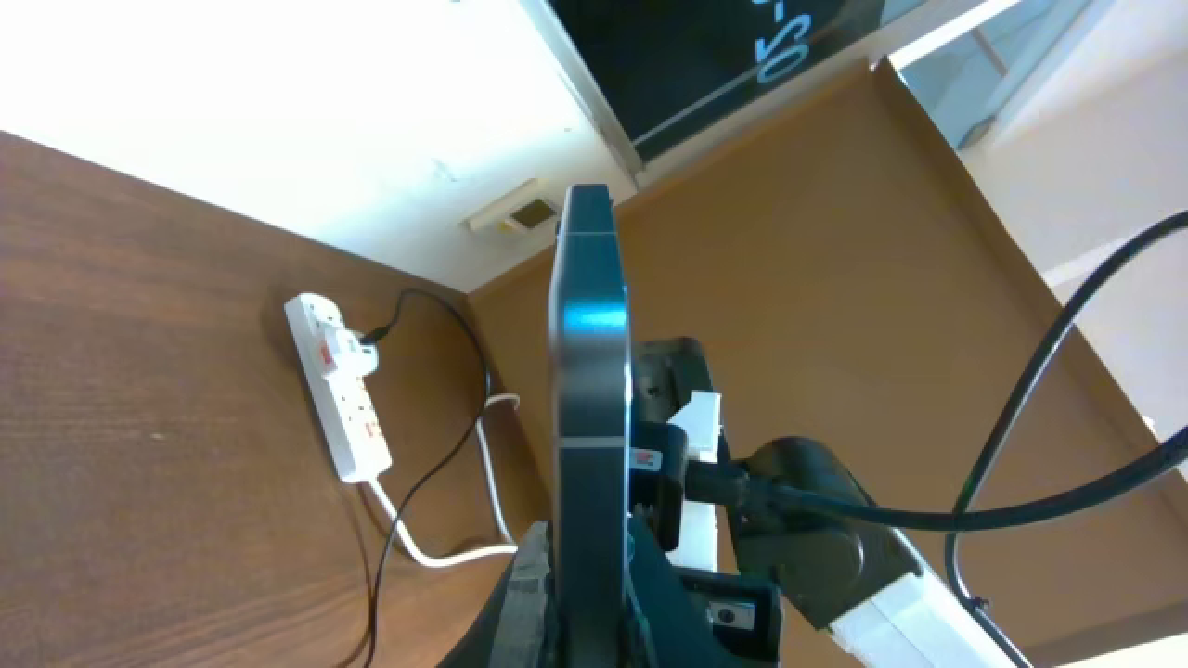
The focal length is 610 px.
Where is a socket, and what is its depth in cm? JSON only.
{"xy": [361, 455], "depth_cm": 59.6}
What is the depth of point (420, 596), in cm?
61.5
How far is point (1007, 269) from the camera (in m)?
0.801
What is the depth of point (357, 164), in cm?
64.8
